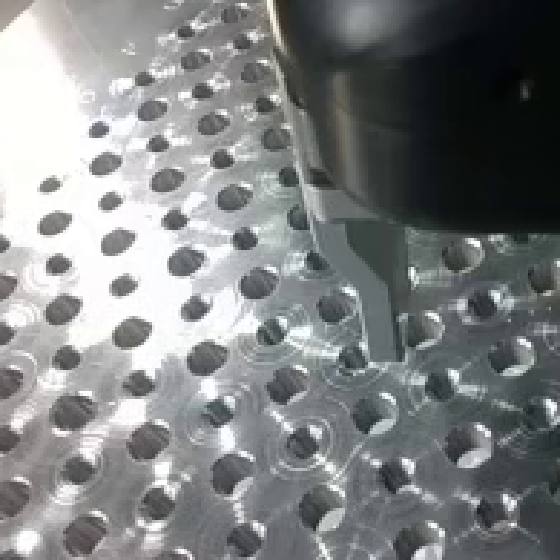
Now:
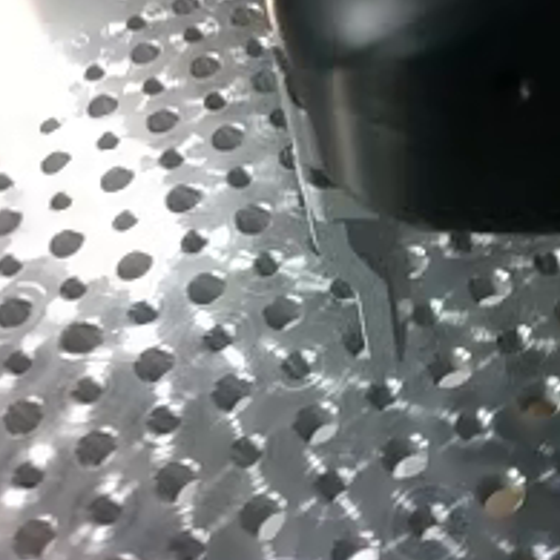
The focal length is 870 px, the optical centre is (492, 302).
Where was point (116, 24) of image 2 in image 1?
[130, 64]
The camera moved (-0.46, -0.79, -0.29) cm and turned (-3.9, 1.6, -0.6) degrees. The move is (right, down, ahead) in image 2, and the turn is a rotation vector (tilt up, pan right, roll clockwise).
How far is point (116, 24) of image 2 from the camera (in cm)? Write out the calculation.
Match in image 1: (130, 64)
Lens distortion: small
With the camera's turn undone = (130, 64) rotated by (3.9, -1.6, 0.6) degrees = (96, -8)
Shift in y = -8 - 24 = -32 px
Pixels from centre = -8 - 302 = -310 px
Depth = (focal length · move down - pixels from centre · move ahead) / shift = (870 · (-0.79) - (-310) · (-0.29)) / (-32) = (-687.3 - 89.9) / (-32) = -777.2 / (-32) = 24.3 cm
